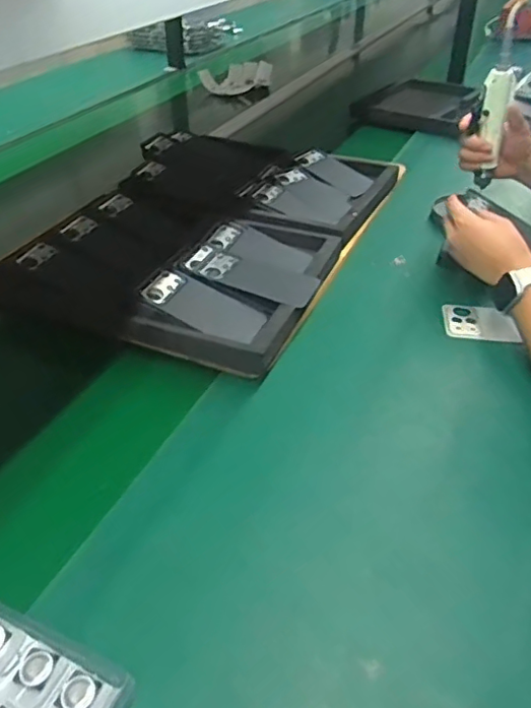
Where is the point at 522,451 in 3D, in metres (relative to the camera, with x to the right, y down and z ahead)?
(0.264, 0.099, 0.636)

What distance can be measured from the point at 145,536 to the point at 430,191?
829 mm

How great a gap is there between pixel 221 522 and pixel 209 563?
0.038 metres

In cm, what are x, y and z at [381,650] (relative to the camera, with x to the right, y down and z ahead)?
(8.5, 21.8, 45.9)

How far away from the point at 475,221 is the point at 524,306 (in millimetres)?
133

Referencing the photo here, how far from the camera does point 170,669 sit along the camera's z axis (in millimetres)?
443

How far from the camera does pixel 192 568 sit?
19.62 inches

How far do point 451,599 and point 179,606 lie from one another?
0.714 ft

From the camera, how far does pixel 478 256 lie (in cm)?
76.2

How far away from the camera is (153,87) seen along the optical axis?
78.16 inches

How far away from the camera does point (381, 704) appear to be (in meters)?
0.436

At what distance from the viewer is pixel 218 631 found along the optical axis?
46.4 cm

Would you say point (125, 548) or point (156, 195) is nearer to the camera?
point (125, 548)

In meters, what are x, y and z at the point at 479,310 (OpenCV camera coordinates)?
(0.281, -0.059, 0.794)

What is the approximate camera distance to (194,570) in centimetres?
49.6

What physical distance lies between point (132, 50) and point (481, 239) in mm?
1836

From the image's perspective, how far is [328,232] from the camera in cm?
90.0

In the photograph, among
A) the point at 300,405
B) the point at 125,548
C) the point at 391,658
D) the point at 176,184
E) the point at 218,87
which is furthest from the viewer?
the point at 218,87

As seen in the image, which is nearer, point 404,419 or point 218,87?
point 404,419

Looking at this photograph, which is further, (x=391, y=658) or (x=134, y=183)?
(x=134, y=183)

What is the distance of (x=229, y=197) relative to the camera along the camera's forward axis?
0.954m

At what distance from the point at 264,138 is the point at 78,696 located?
2.031m

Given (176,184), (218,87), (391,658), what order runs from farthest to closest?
1. (218,87)
2. (176,184)
3. (391,658)
